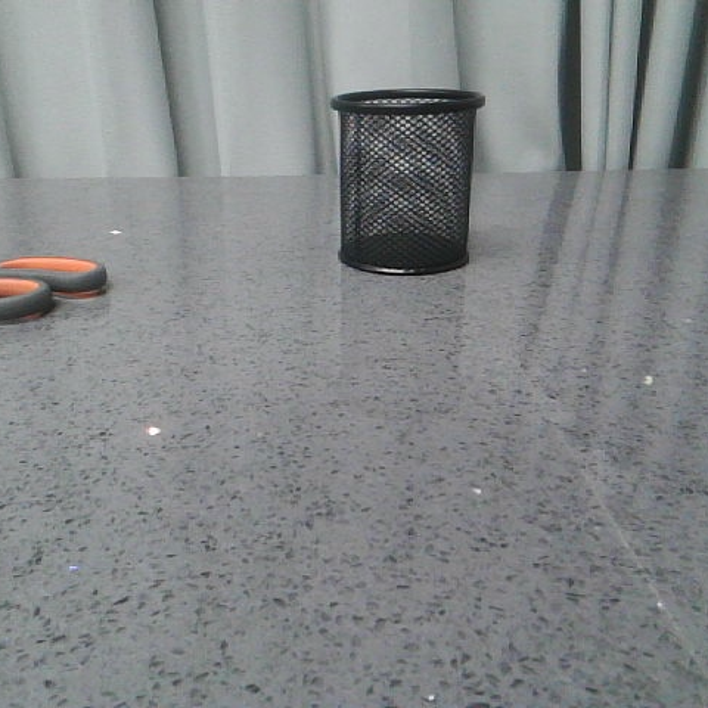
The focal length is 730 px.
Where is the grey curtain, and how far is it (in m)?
(37, 87), 0.715 m
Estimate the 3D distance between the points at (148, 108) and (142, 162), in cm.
5.1
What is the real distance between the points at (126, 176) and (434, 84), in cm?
30.5
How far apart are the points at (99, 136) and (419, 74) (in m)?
0.322
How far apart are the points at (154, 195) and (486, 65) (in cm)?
35.0
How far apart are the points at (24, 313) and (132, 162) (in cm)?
37.6
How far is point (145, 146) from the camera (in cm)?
69.2
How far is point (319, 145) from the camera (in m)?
0.747
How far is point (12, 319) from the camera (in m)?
0.360
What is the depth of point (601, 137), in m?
0.708
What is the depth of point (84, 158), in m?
0.735
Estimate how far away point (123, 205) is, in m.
0.711
